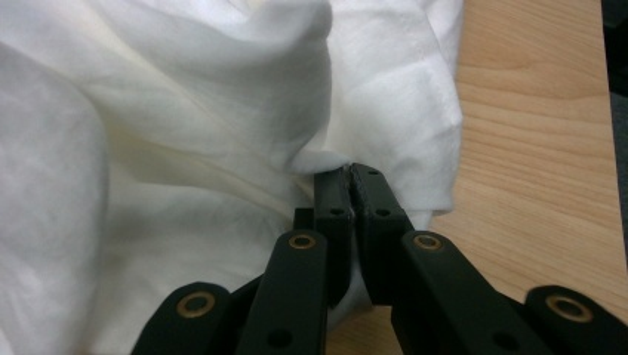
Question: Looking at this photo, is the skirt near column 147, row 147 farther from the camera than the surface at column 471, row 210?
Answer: No.

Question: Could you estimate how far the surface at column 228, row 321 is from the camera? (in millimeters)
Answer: 57

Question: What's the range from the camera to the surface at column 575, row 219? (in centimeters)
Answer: 13.4

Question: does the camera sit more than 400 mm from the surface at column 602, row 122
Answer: No.

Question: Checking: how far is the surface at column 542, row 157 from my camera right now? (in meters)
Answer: 0.145

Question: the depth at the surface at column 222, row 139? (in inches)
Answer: 4.1

